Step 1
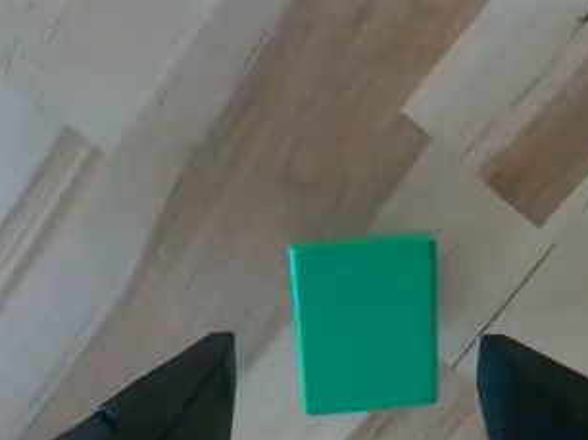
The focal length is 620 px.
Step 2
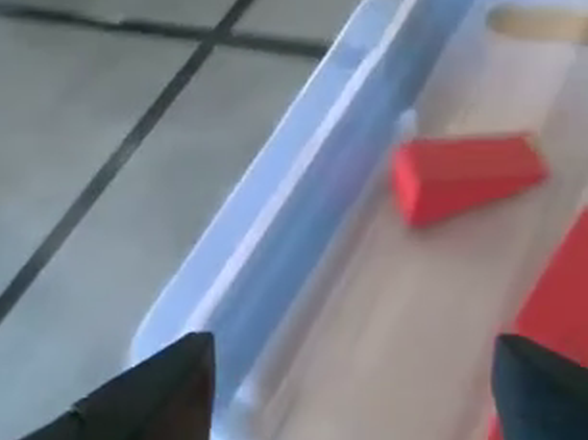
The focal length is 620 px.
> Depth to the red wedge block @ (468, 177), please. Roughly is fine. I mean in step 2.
about 0.26 metres
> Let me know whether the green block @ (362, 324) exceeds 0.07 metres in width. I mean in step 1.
no
